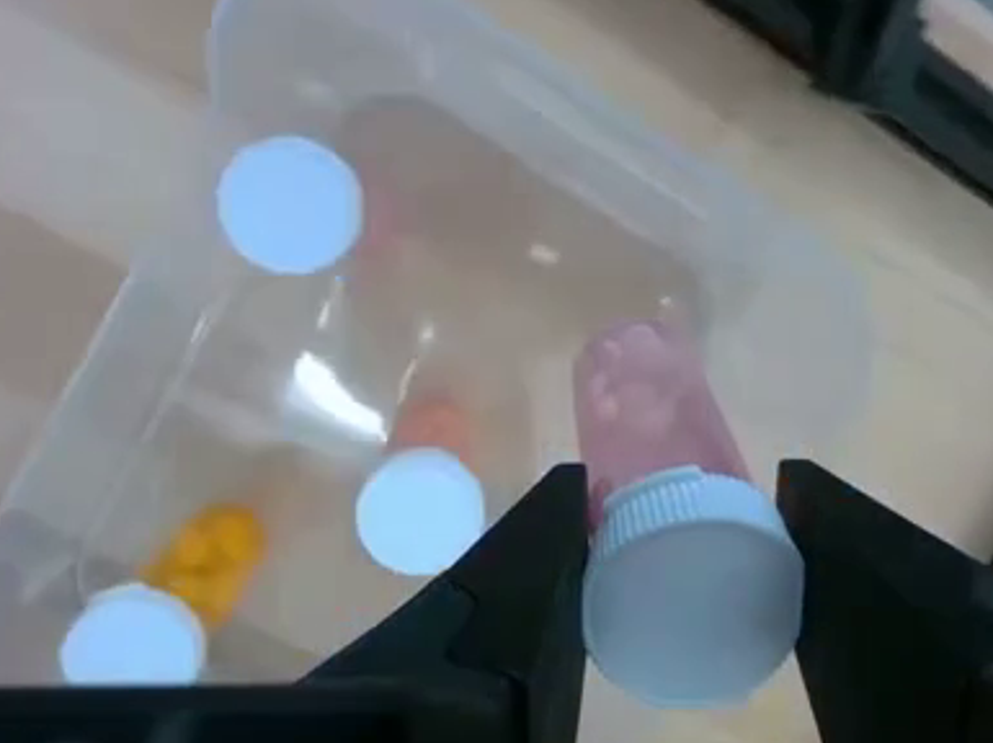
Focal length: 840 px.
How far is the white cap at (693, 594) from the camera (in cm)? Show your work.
Physical span ~ 2.6 cm
Edges: (693, 468), (693, 705)
Span in pixels = 705 - 468 = 237 px
Distance = focal length * physical span / span in pixels = 840 * 2.6 / 237 = 9.2 cm
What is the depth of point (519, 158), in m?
0.230
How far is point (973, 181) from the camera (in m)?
0.250
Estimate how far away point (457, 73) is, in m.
0.224
